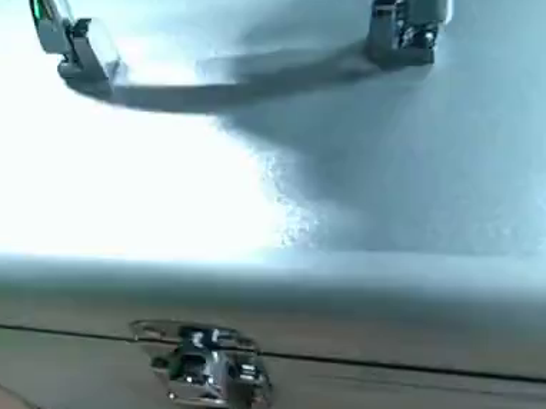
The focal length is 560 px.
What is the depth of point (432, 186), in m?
0.12
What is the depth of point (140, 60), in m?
0.17
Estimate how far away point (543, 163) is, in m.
0.12
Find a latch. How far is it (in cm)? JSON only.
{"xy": [209, 368], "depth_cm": 14.0}
